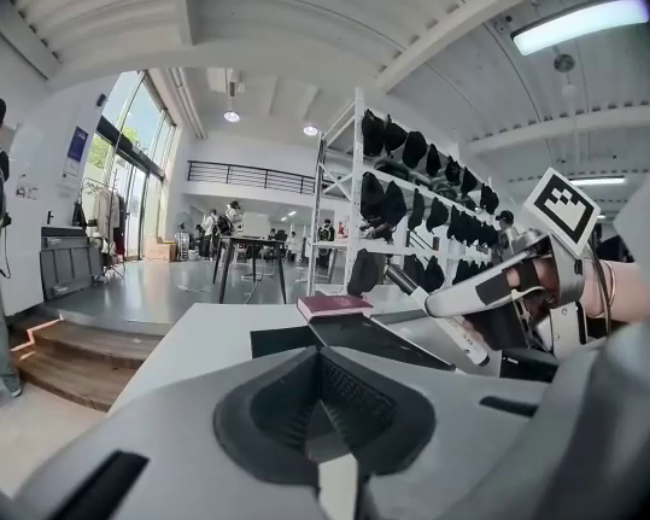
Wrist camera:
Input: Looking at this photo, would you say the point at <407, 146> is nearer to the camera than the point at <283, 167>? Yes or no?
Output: yes
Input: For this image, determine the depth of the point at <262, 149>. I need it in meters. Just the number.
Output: 5.57
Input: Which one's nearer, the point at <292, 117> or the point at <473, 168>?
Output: point at <473, 168>
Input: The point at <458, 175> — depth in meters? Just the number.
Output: 1.24
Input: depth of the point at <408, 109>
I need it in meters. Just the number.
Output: 1.70
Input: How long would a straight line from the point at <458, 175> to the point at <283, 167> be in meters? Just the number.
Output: 5.90
